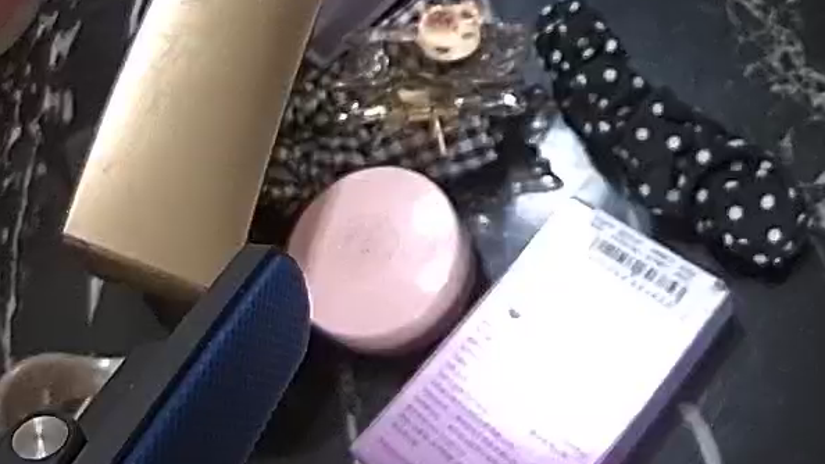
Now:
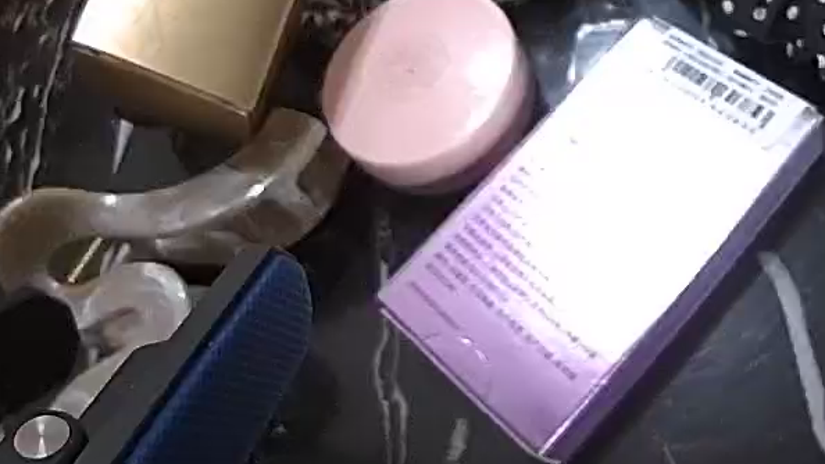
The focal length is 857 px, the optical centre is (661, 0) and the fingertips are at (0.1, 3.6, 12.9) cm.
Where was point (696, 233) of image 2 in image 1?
[624, 391]
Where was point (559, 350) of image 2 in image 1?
out of view
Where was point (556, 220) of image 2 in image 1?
[502, 384]
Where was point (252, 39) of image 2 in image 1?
[220, 226]
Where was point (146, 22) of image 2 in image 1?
[128, 216]
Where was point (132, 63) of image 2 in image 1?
[118, 254]
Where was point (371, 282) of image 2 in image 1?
[342, 430]
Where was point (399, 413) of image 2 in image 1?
out of view
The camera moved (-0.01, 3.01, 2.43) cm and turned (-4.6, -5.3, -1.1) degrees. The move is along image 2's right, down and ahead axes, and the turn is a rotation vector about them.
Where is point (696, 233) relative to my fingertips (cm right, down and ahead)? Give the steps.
Match in image 1: (624, 391)
Lens distortion: too large to triangulate
Estimated depth ~ 16.4 cm
Right of the camera = (x - centre x) * depth / focal length = (696 - 661) * 16.4 / 857 = 0.7 cm
Down from the camera = (y - centre y) * depth / focal length = (233 - 0) * 16.4 / 857 = 4.5 cm
From the fingertips = (right, down, depth) - fingertips = (0.7, 4.5, 16.4) - (0.1, 3.6, 12.9) = (0.6, 0.9, 3.5) cm
Between the fingers? no
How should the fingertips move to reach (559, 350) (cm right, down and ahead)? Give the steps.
Match in image 1: out of view, so can't triangulate
Estimated depth ~ 15.4 cm
Right of the camera ~ -2.0 cm
Down from the camera ~ 6.7 cm
From the fingertips = (right, down, depth) - fingertips = (-2.0, 6.7, 15.4) - (0.1, 3.6, 12.9) = (-2.1, 3.1, 2.5) cm
Between the fingers? no
